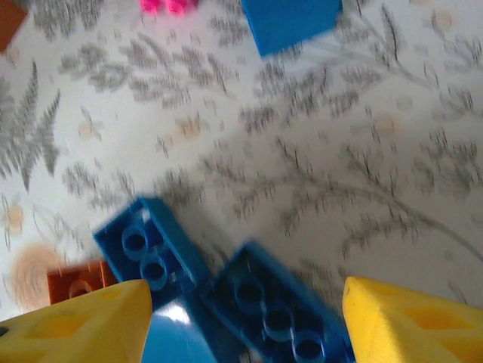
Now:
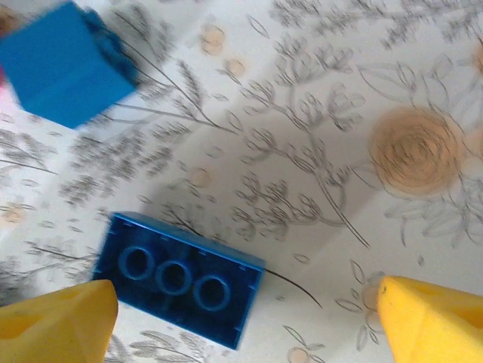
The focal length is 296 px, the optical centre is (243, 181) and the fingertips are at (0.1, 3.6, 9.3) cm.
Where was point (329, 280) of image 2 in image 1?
out of view
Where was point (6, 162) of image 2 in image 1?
[189, 80]
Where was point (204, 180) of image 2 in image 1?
[389, 128]
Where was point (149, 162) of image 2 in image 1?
[334, 102]
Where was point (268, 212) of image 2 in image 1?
[451, 171]
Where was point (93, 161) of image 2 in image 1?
[276, 92]
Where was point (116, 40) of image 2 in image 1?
out of view
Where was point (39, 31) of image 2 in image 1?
out of view
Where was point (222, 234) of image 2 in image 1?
[398, 184]
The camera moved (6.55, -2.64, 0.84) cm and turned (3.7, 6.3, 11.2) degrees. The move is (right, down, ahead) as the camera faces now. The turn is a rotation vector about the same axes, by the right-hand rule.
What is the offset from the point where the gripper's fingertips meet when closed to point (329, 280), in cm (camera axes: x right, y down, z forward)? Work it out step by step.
In image 1: out of view, so can't triangulate
Estimated depth ≈ 12.7 cm
Right of the camera = (x - centre x) · depth / focal length = (329 - 243) · 12.7 / 296 = 3.7 cm
Down from the camera = (y - centre y) · depth / focal length = (280 - 181) · 12.7 / 296 = 4.2 cm
From the fingertips = (right, down, depth) - fingertips = (3.7, 4.2, 12.7) - (0.1, 3.6, 9.3) = (3.6, 0.6, 3.4) cm
Would closing now pinch that exact spot? no
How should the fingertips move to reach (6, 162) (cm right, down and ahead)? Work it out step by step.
In image 1: (189, 80)
Lens distortion: small
Without the rotation = (189, 80) rotated by (-3.7, -6.3, -11.2) degrees = (139, 114)
Shift in x = 139 - 6 = 133 px
Pixels from centre = 139 - 243 = -104 px
Depth = (focal length · move right - pixels from centre · move ahead) / shift = (296 · 6.55 - (-104) · 0.84) / 133 = (1938.8 - (-87.36)) / 133 = 2026.16 / 133 = 15.2 cm
Right of the camera ≈ -12.4 cm
Down from the camera ≈ -1.0 cm
From the fingertips = (right, down, depth) - fingertips = (-12.4, -1.0, 15.2) - (0.1, 3.6, 9.3) = (-12.5, -4.6, 5.9) cm
Would closing now pinch that exact spot? no
